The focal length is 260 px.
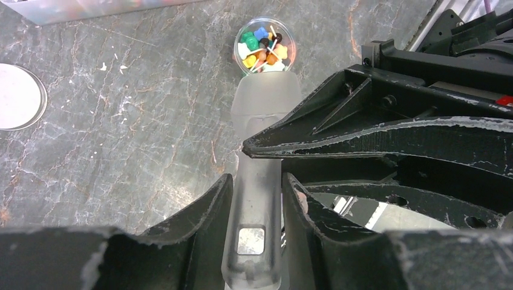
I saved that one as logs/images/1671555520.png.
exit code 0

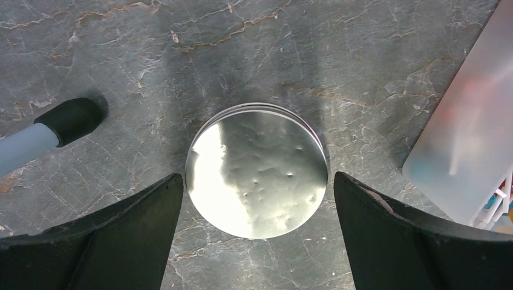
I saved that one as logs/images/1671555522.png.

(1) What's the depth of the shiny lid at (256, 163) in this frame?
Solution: 14.8 cm
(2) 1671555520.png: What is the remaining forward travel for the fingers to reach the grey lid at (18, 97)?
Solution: 17.9 cm
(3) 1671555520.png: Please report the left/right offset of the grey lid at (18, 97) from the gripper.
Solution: 30.4 cm left
